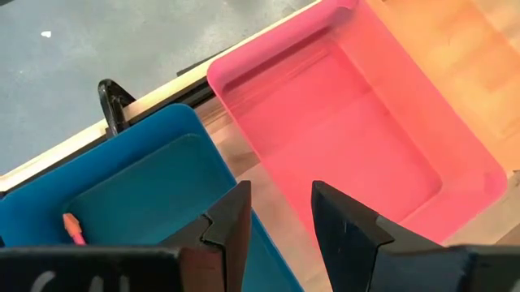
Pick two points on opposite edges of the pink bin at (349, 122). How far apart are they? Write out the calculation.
Physical size ≈ 18.8 cm
Edge pixels: (278, 185), (429, 82)
Size in the image = √((429 − 278)² + (185 − 82)²) = 183 px
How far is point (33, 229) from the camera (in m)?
0.243
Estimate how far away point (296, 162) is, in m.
0.302
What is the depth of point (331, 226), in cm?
8.4
